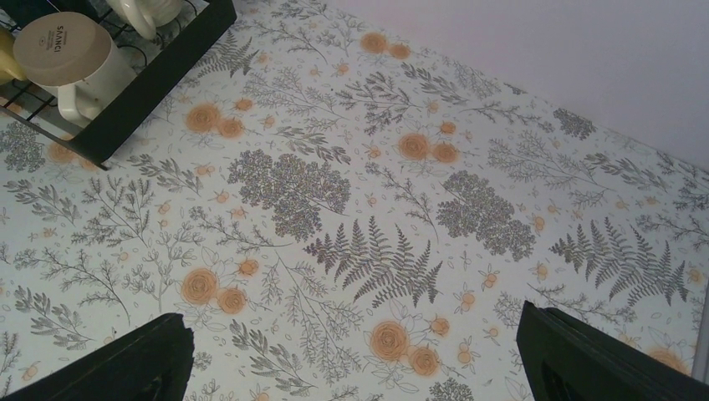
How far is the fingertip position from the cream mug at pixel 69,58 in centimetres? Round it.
The cream mug at pixel 69,58 is 45 centimeters away.
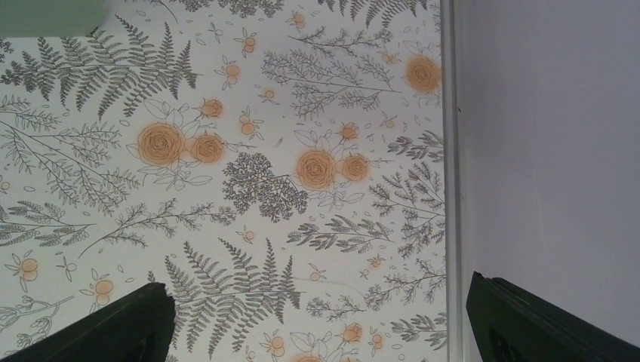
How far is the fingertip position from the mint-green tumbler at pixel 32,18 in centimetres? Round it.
The mint-green tumbler at pixel 32,18 is 37 centimeters away.
